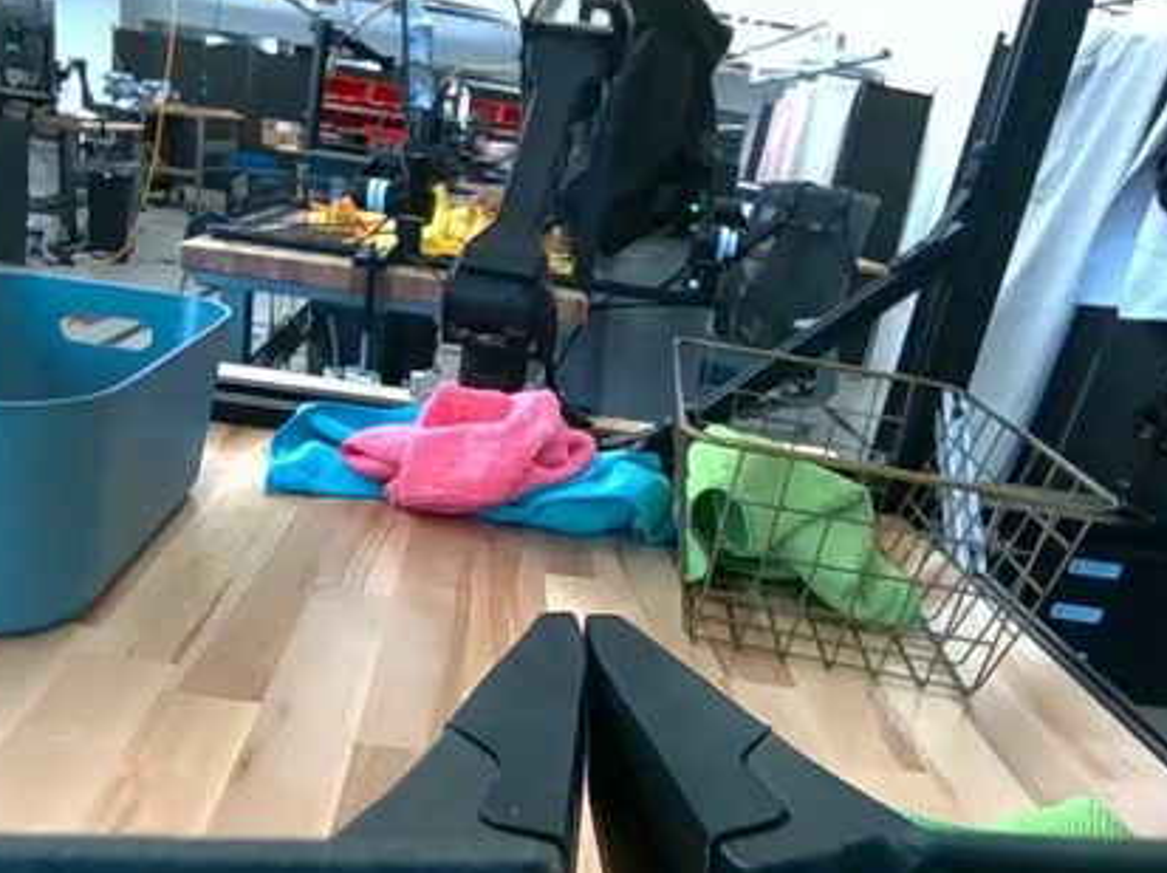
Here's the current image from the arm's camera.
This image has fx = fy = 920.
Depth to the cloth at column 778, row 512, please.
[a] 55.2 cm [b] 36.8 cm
a
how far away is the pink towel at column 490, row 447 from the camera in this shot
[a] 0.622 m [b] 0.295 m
a
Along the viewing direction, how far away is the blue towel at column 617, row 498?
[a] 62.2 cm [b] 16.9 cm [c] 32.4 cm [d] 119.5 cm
a
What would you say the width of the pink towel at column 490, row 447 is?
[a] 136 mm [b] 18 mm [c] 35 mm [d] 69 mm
a
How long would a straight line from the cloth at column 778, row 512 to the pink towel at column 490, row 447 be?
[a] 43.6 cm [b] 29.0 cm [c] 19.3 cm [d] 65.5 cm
c
